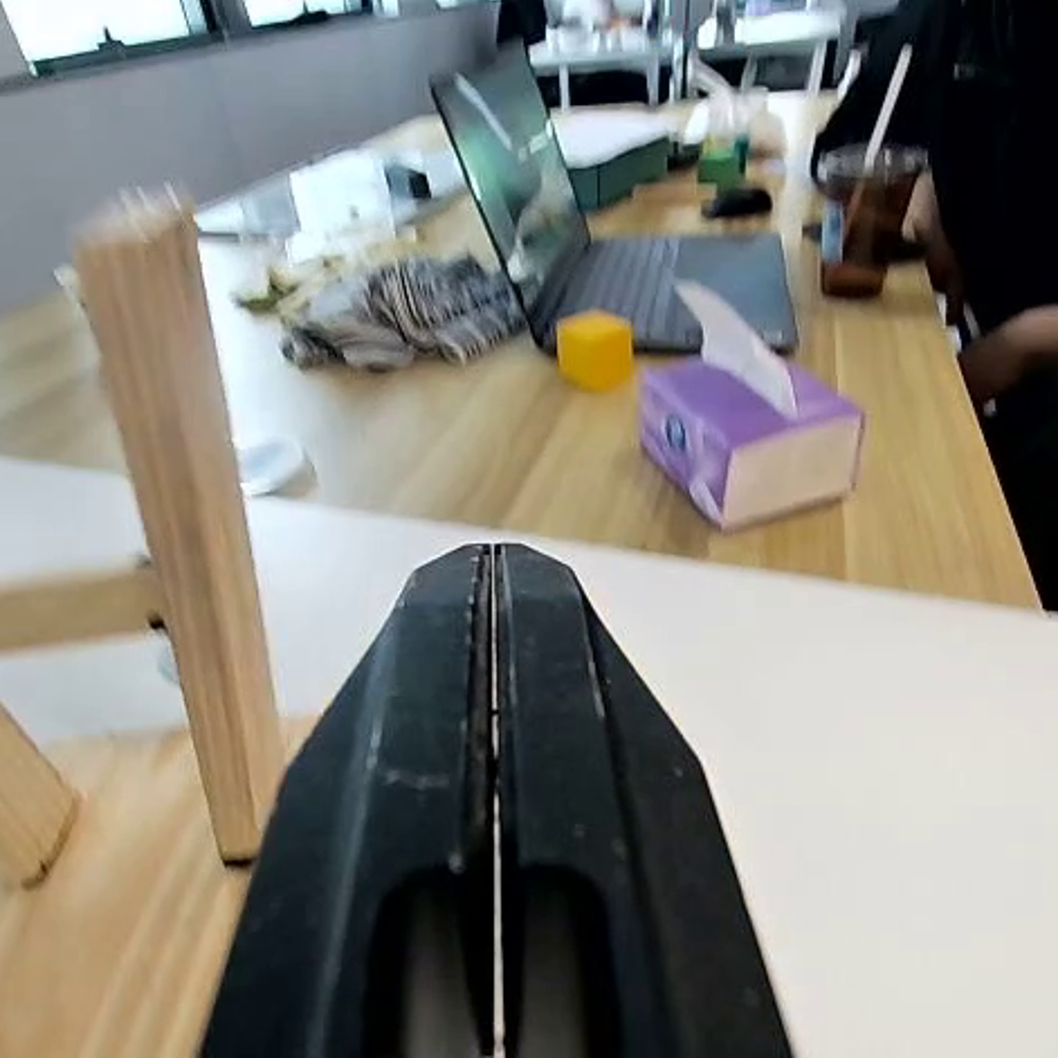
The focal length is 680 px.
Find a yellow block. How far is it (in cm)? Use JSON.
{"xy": [594, 340], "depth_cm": 51.0}
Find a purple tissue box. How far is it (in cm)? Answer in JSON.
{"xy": [749, 463], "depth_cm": 35.9}
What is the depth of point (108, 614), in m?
0.188
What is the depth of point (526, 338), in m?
0.607
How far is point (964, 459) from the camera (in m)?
0.420
